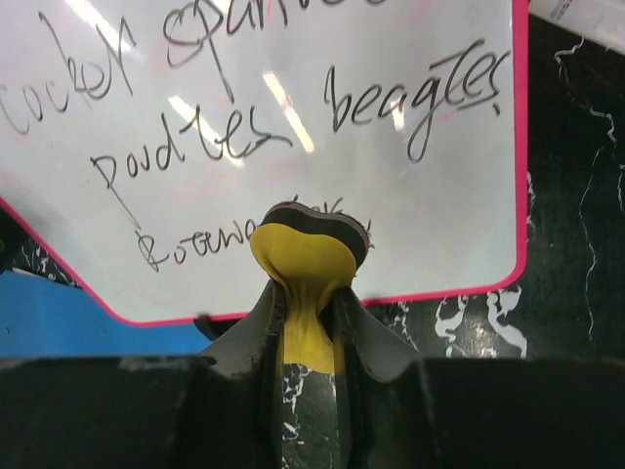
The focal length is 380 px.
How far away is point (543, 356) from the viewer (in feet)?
0.91

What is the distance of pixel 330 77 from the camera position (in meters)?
0.19

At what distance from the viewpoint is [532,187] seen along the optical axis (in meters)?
0.27

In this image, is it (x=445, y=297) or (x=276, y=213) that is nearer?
(x=276, y=213)

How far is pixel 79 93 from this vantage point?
213mm

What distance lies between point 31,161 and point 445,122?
25.8 centimetres

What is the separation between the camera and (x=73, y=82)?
0.21 metres

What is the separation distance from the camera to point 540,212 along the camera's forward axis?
267 millimetres

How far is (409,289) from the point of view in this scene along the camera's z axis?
0.895ft

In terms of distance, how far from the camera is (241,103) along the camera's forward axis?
0.20 meters

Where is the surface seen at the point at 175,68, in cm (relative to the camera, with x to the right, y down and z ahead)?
(-7.4, -8.9, 19.9)

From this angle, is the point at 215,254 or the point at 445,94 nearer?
the point at 445,94

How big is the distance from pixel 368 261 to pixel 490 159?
0.10 meters

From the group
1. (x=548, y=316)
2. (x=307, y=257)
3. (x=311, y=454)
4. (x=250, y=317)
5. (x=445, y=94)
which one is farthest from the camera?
(x=311, y=454)

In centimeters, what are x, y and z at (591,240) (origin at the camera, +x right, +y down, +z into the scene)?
(18.8, 0.1, 25.9)

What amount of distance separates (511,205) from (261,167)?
0.482ft

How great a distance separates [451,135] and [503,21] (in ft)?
0.18
